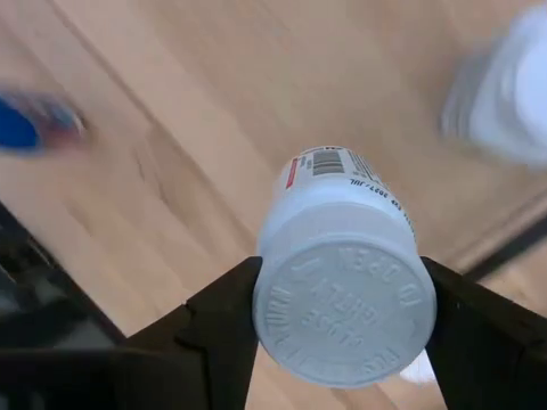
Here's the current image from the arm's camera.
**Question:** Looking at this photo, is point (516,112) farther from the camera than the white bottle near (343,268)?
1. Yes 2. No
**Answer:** 1.

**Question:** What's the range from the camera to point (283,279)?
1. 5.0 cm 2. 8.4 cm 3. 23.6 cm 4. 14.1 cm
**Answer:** 2.

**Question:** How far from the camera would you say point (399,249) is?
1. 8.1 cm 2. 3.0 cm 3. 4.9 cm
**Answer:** 1.

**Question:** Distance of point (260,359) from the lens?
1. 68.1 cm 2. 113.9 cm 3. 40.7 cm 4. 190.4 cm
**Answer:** 3.

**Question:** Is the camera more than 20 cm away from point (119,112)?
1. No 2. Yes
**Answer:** 2.

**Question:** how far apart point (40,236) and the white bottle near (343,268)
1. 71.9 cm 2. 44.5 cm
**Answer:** 2.

